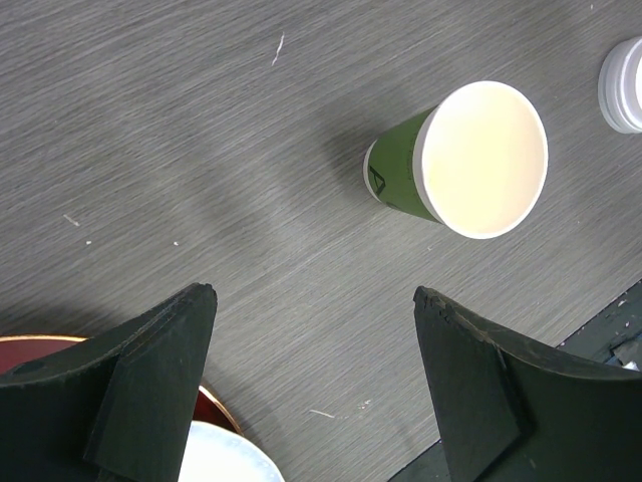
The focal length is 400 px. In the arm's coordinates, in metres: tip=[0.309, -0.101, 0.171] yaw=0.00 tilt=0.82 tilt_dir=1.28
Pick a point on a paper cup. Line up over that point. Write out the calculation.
Paper cup: pixel (462, 166)
Spot straight below the gripper: (255, 247)
Error right in the picture: about 0.113 m
Error up in the picture: about 0.056 m
Picture right, in the arm's axes = (cos(yaw), sin(yaw)) = (cos(0.00), sin(0.00)) = (1.000, 0.000)
Picture up, in the arm's axes = (-sin(yaw), cos(yaw)) = (0.000, 1.000)
Move = error right * picture right + error up * picture up = 0.113 * (1.000, 0.000) + 0.056 * (0.000, 1.000) = (0.113, 0.056) m
Goal = tip + move = (0.309, -0.101) + (0.113, 0.056) = (0.422, -0.045) m
Distance to move = sqrt(0.113^2 + 0.056^2) = 0.126 m
Already lined up (within 0.02 m)? 0.126 >= 0.02, so no
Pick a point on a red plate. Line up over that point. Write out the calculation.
Red plate: pixel (23, 348)
Spot straight below the gripper: (255, 247)
Error right in the picture: about -0.149 m
Error up in the picture: about -0.056 m
Picture right, in the arm's axes = (cos(yaw), sin(yaw)) = (cos(0.00), sin(0.00)) = (1.000, 0.000)
Picture up, in the arm's axes = (-sin(yaw), cos(yaw)) = (0.000, 1.000)
Move = error right * picture right + error up * picture up = -0.149 * (1.000, 0.000) + (-0.056) * (0.000, 1.000) = (-0.149, -0.056) m
Goal = tip + move = (0.309, -0.101) + (-0.149, -0.056) = (0.160, -0.157) m
Distance to move = sqrt((-0.149)^2 + (-0.056)^2) = 0.159 m
Already lined up (within 0.02 m)? 0.159 >= 0.02, so no
